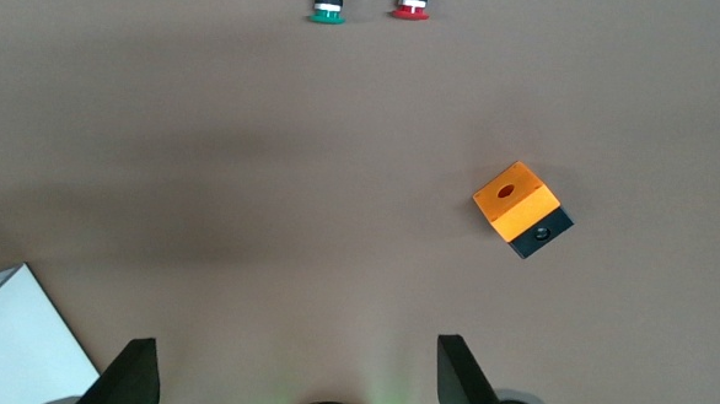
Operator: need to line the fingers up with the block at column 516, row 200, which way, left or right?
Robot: right
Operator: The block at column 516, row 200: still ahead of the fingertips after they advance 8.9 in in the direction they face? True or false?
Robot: true
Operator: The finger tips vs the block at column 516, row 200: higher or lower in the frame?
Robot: lower
